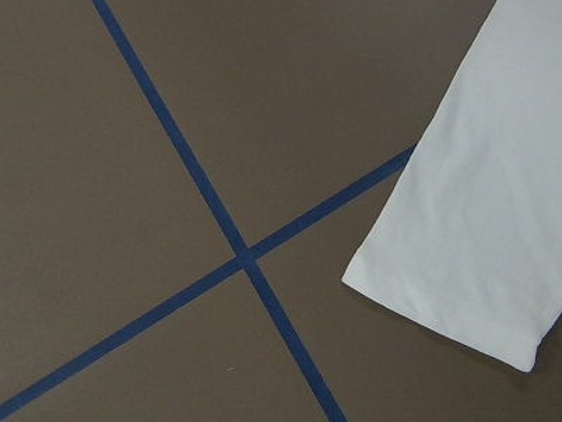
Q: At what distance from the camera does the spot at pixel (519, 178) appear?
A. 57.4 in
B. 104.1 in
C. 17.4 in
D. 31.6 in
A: C.
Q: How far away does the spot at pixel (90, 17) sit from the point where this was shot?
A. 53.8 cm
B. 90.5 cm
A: A.
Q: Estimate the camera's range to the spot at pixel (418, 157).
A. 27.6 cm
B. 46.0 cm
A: B.
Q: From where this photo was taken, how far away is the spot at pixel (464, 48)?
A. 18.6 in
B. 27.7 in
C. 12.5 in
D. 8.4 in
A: A.
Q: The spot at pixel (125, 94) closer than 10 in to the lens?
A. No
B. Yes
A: A.
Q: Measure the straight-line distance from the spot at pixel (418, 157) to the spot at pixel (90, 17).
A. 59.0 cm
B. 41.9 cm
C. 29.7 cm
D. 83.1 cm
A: C.
